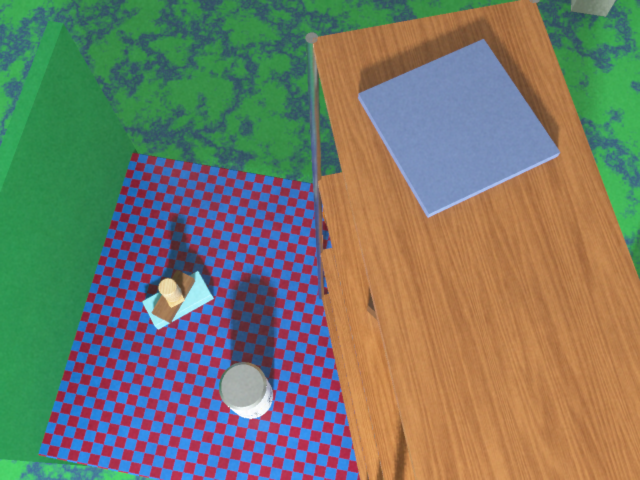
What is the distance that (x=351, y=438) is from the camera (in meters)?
1.045

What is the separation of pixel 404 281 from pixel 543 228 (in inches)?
3.63

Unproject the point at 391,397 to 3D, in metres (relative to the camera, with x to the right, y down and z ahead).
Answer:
(0.063, 0.139, 0.613)

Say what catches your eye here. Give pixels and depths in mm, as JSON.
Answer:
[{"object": "tile", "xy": [457, 127], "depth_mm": 441}, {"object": "cylinder", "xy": [170, 290], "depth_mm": 1025}]

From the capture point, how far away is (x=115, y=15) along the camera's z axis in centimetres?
240.8

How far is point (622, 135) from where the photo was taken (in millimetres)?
2232

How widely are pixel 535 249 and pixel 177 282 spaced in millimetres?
758

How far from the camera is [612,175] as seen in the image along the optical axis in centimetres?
218.5

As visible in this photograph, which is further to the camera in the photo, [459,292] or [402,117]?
[402,117]

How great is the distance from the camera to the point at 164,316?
106.9 centimetres

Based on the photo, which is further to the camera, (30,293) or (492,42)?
(30,293)

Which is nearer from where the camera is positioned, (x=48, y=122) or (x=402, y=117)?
(x=402, y=117)

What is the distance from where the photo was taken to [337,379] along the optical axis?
107.4 cm

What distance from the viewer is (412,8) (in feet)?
7.887

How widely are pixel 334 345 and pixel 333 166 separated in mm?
1192

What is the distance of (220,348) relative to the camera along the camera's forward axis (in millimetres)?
1092

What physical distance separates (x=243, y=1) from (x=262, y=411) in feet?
5.830

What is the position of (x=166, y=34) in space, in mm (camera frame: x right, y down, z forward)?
(-526, -704, 2380)
